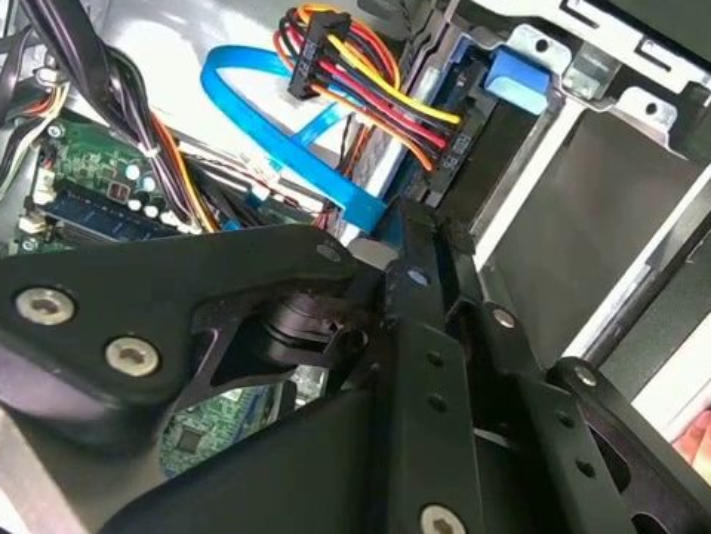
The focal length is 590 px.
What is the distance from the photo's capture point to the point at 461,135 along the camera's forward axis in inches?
6.27

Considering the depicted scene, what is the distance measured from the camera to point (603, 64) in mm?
155

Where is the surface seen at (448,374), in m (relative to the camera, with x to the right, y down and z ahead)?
(0.014, 0.016, 0.088)

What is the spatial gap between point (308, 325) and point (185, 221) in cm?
21.1

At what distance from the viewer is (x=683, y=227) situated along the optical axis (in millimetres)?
164

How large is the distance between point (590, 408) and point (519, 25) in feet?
0.319

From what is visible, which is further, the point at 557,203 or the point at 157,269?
the point at 557,203

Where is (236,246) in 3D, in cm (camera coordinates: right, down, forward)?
(-2.0, -0.3, 9.9)

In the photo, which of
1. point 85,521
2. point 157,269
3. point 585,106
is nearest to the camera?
point 85,521

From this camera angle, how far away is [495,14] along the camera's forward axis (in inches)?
6.07

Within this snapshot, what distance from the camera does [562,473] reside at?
78mm

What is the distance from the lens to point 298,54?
169 mm

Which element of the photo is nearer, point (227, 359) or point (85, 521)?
point (85, 521)

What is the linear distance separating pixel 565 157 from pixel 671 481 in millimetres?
230

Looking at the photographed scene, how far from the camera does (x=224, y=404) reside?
39.7cm

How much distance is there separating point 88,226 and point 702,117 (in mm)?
279

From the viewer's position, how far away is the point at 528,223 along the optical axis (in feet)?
1.029

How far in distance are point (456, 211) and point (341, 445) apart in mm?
116

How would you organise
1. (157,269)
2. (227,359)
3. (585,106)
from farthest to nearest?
(585,106), (227,359), (157,269)

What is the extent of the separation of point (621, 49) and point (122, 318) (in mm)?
130

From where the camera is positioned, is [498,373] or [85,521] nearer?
[85,521]

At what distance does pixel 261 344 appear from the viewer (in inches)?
4.33

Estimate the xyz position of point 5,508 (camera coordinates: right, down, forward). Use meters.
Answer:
(-0.044, 0.030, 0.075)
